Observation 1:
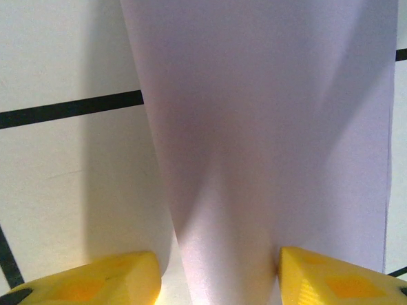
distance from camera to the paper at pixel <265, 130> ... 3.4 in.
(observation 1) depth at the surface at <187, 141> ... 3.2 in.
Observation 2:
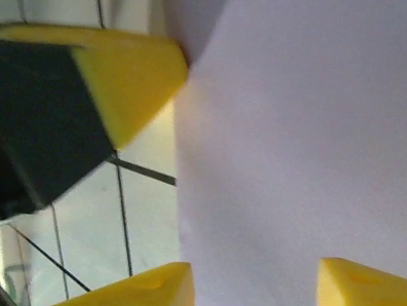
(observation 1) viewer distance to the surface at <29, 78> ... 2.6 in.
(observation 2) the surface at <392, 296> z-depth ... 2.7 in.
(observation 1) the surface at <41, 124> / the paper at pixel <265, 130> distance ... 2.5 in.
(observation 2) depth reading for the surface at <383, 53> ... 3.7 in.
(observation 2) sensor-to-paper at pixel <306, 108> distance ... 4.6 in.
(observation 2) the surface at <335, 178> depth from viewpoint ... 4.5 in.
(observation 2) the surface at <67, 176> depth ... 5.3 in.
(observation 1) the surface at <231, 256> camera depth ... 3.7 in.
